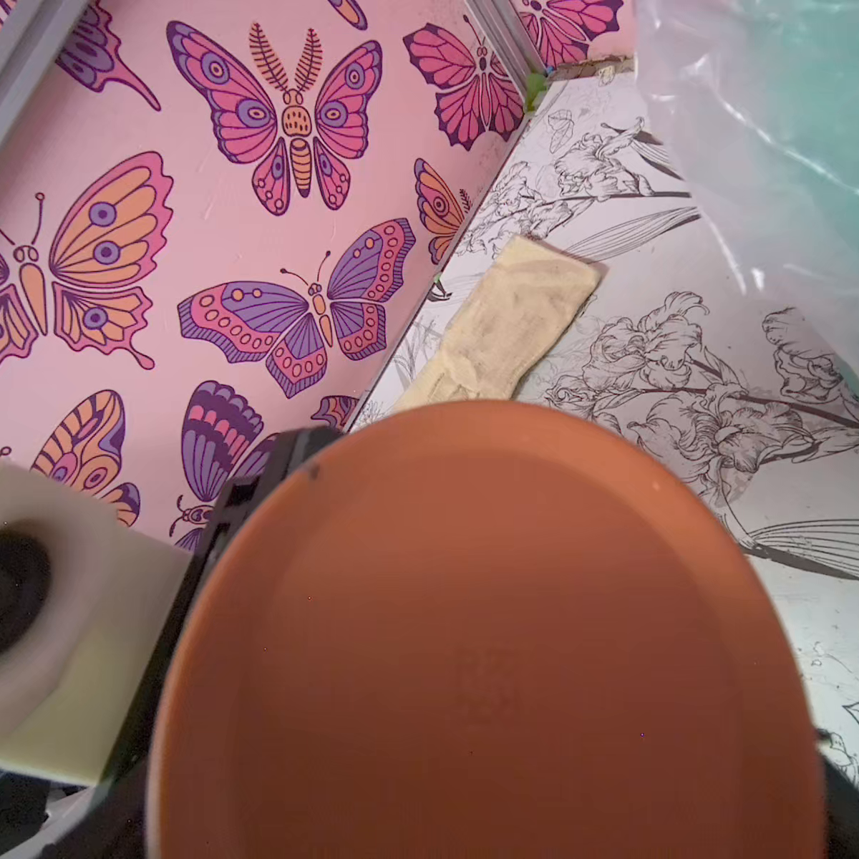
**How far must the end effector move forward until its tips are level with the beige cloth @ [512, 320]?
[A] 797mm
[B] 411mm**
B

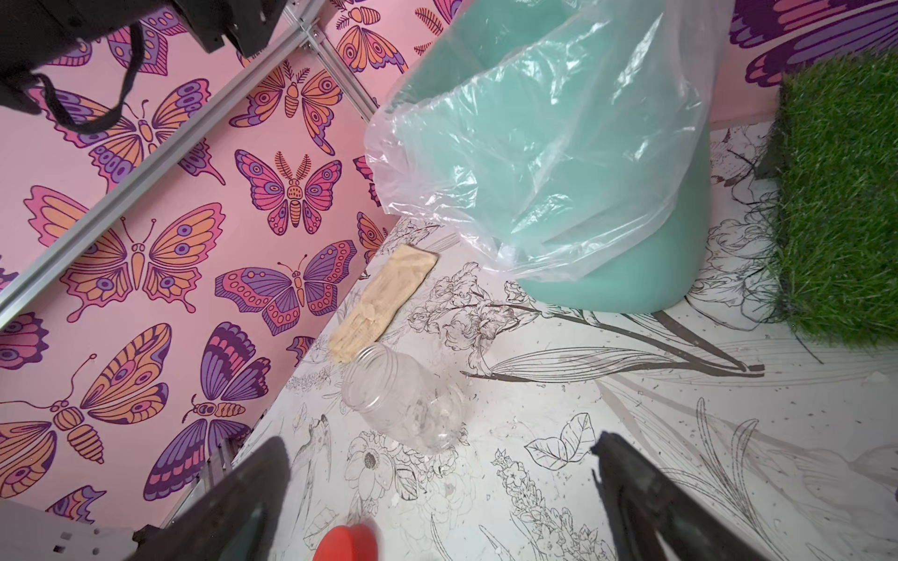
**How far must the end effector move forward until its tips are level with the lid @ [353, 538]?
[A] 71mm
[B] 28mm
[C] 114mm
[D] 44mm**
C

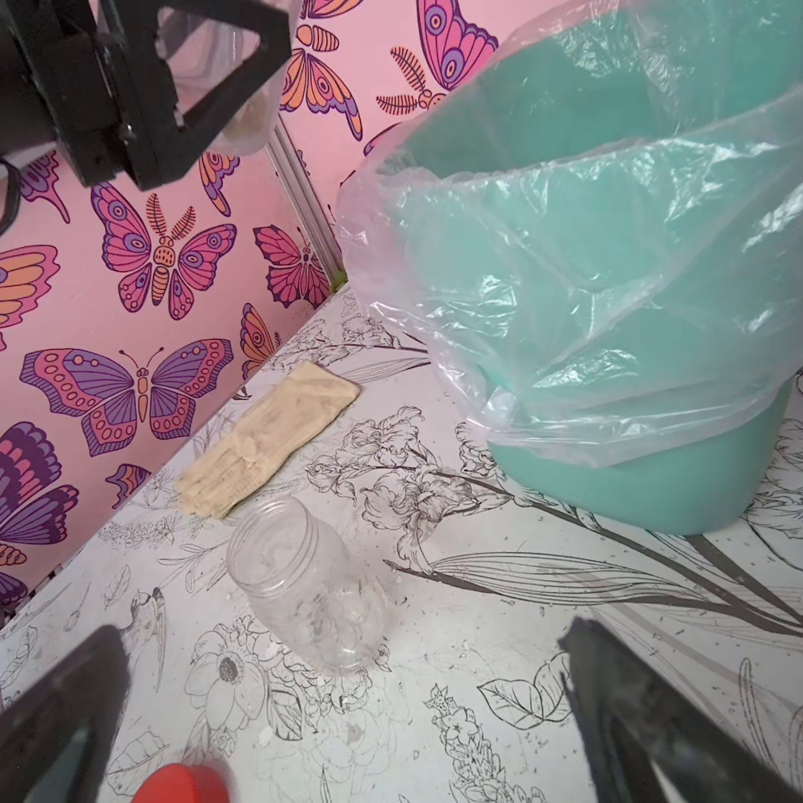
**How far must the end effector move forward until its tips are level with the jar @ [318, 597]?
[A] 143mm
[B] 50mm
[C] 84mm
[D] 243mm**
A

